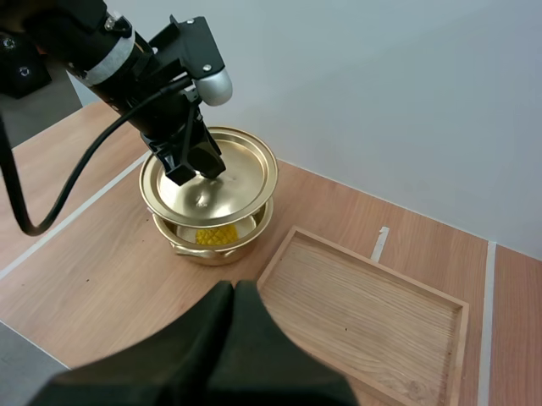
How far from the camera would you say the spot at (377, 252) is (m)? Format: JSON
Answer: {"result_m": 0.504}
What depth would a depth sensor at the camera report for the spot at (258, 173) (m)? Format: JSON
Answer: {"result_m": 0.428}
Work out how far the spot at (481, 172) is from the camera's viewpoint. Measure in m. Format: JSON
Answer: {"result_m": 0.462}
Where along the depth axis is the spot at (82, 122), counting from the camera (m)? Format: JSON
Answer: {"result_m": 0.671}
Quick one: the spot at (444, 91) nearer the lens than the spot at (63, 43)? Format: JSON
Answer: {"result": false}
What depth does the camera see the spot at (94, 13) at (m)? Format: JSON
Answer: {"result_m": 0.236}
